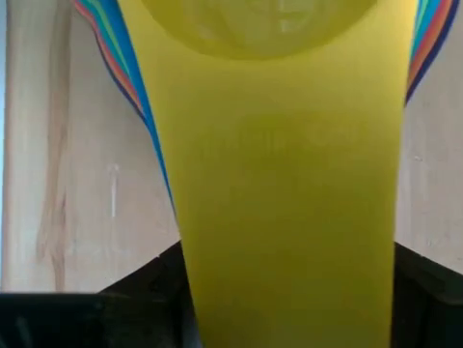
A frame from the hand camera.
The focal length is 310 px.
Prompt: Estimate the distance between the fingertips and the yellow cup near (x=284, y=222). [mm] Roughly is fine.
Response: 55 mm.

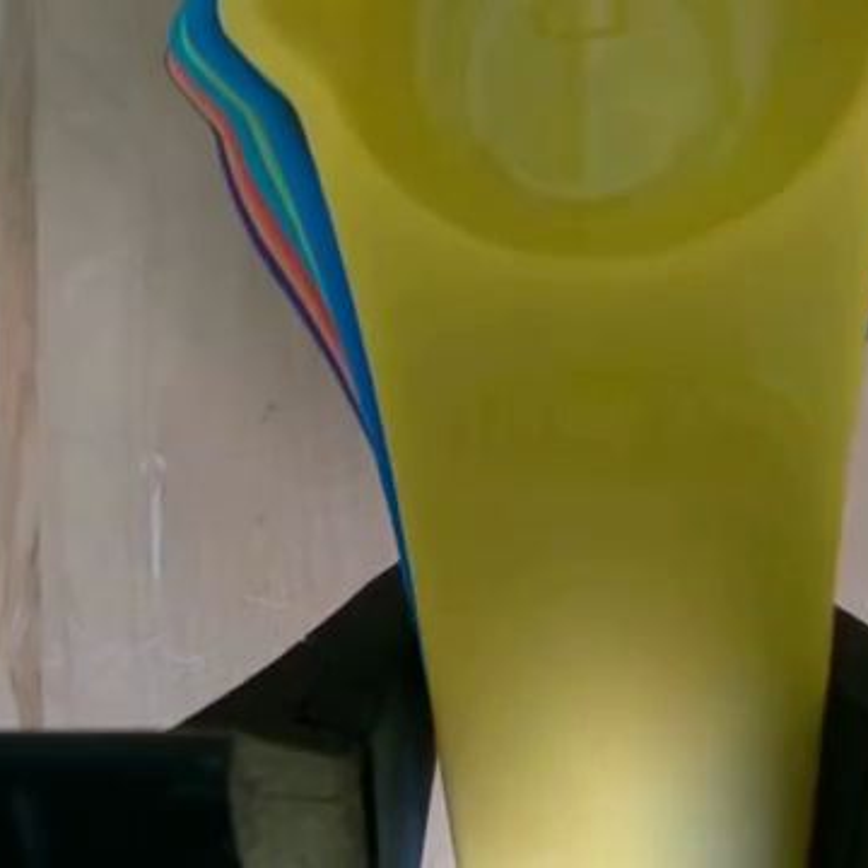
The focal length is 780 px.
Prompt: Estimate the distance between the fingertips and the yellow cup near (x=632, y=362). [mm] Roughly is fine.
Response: 52 mm.

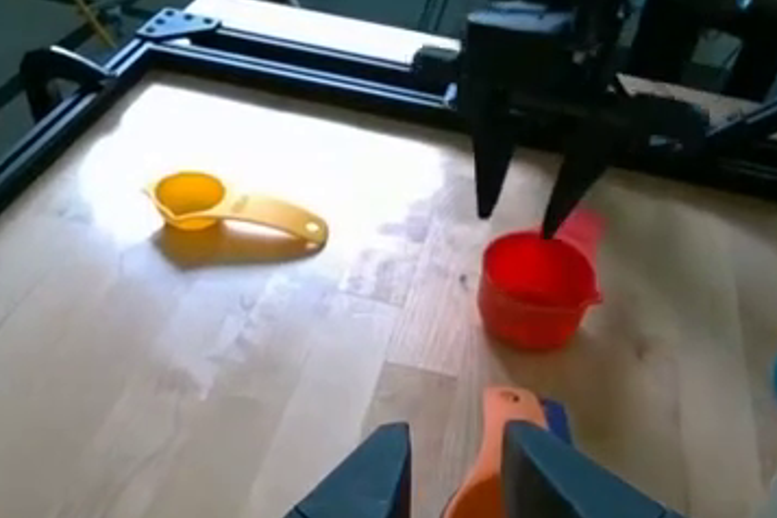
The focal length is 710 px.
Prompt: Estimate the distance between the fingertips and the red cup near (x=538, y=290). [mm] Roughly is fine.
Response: 378 mm.

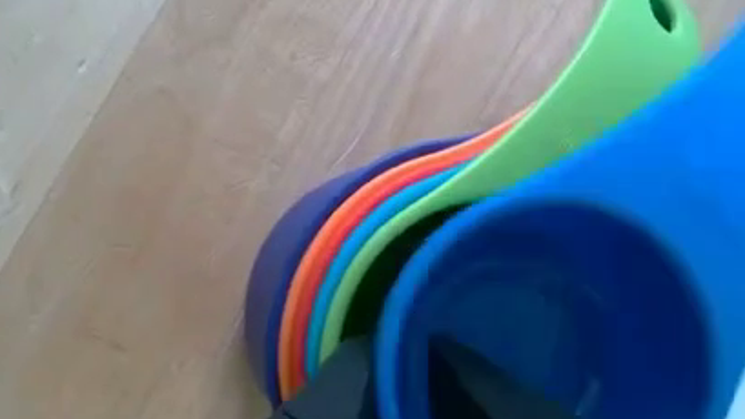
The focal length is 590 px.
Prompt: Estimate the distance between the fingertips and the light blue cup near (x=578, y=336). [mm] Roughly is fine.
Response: 37 mm.

